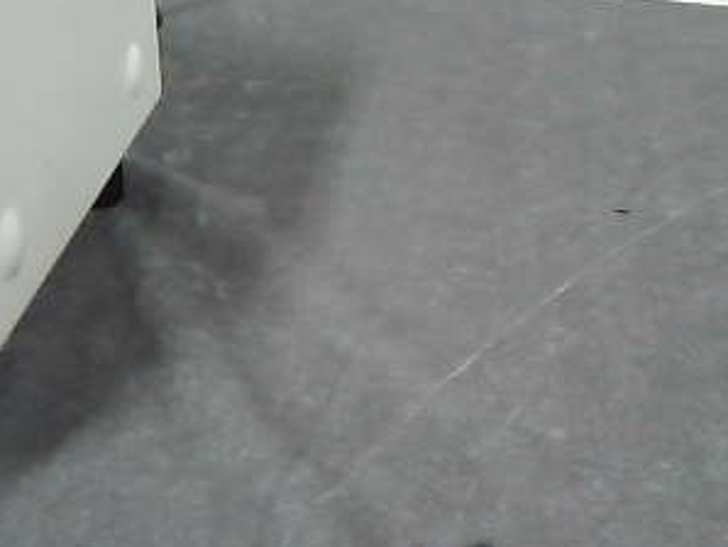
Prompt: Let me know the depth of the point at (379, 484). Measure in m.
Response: 0.300 m, roughly.

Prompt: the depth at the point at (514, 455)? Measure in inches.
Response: 12.3 in or so.

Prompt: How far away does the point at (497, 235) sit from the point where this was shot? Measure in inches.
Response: Estimated at 16.5 in.

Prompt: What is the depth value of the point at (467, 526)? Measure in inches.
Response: About 11.3 in.

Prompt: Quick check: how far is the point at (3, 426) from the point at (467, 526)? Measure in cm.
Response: roughly 13.2 cm

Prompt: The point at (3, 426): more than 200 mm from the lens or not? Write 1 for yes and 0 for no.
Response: 1

